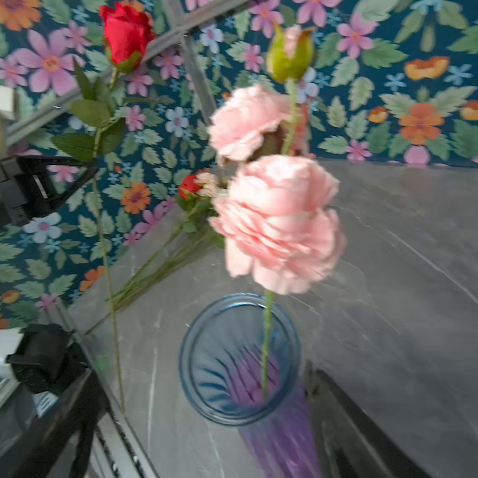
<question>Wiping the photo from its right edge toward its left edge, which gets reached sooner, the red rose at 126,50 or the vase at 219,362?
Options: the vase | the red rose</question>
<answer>the vase</answer>
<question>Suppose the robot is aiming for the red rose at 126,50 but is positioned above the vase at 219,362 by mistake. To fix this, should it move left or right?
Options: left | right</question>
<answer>left</answer>
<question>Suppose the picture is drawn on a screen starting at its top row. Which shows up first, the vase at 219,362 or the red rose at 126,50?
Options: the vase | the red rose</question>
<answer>the red rose</answer>
